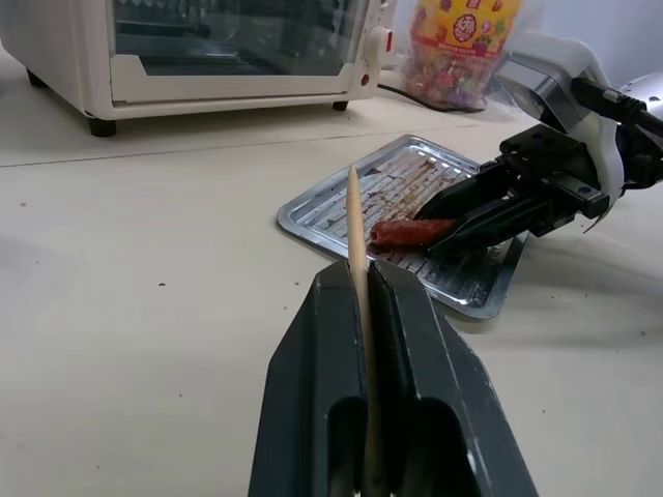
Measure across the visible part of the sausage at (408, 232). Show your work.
True size ≈ 4.7 cm
Endpoints: (371, 232), (447, 232)
Apparent size = 447 − 371 = 76 px
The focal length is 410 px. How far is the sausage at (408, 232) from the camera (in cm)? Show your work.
Distance = focal length × true size ÷ apparent size = 410 × 4.7 ÷ 76 = 25.4 cm
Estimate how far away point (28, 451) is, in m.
0.121
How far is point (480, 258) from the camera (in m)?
0.261
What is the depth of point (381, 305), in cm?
7.8
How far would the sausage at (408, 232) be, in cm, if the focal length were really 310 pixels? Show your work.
Distance = focal length × true size ÷ apparent size = 310 × 4.7 ÷ 76 = 19.2 cm
